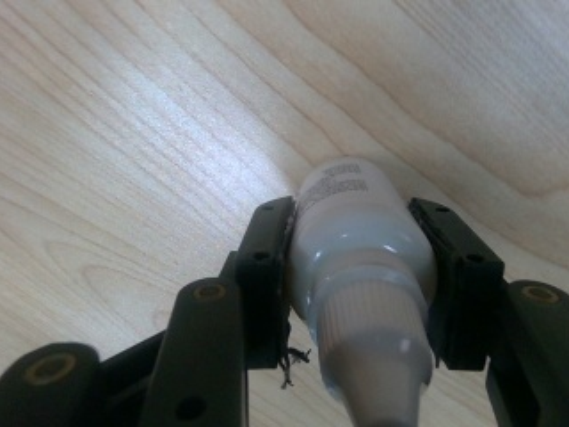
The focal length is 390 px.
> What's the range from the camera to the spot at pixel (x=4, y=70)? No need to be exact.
I'd say 12 cm.
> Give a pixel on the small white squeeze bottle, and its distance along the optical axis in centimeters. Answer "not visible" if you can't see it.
(x=354, y=241), 7 cm
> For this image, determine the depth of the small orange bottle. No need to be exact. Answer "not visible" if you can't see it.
not visible
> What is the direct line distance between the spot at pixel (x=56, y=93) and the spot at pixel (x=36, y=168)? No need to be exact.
Straight line: 3 cm.
